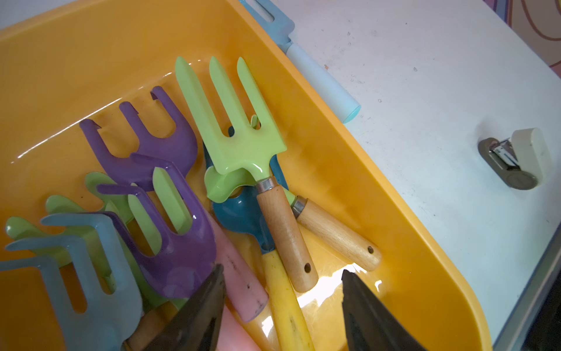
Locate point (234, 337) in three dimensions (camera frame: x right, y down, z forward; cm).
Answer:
(-3.2, 10.6, 13.5)

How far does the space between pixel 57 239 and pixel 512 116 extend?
500mm

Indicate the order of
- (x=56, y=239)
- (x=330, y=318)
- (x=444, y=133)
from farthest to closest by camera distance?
1. (x=444, y=133)
2. (x=330, y=318)
3. (x=56, y=239)

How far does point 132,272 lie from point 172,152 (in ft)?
0.28

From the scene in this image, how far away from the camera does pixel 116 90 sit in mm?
185

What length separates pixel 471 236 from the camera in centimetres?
21.6

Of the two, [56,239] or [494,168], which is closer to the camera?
[56,239]

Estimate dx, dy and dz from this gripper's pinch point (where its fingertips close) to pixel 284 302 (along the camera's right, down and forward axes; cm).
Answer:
(0.3, 3.9, 5.0)

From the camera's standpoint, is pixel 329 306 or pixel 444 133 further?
pixel 444 133

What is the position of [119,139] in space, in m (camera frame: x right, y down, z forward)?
(-0.150, -0.029, 0.183)

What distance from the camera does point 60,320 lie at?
134 mm

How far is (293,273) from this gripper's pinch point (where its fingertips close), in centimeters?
5.9

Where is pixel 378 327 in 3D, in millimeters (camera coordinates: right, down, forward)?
(31, 46, 62)

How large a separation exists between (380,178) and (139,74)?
0.752ft

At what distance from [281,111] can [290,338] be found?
0.542 ft

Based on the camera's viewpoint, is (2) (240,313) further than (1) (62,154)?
No

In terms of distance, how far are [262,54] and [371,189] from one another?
0.425ft

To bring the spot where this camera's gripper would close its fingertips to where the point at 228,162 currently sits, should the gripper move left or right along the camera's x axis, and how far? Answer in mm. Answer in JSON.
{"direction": "left", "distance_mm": 38}

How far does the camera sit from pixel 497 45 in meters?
0.29

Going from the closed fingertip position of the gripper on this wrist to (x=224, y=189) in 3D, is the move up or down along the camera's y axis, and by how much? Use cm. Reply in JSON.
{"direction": "up", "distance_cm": 3.8}

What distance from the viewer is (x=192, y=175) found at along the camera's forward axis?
18.2cm

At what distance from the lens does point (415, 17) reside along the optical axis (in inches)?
11.15

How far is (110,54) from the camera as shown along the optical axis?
0.16 m

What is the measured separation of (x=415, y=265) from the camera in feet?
0.48

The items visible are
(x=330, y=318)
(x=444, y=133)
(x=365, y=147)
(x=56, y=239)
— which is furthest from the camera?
(x=444, y=133)

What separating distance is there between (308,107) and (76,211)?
0.18m

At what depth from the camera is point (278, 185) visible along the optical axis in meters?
0.16
